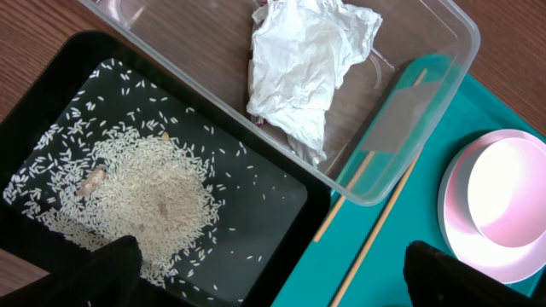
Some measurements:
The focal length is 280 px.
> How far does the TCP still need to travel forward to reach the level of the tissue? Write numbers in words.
two hundred ten millimetres
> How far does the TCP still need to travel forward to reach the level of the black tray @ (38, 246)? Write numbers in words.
one hundred seven millimetres
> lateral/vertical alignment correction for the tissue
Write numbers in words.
thirty-eight millimetres right, sixty millimetres up
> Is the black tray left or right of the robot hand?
left
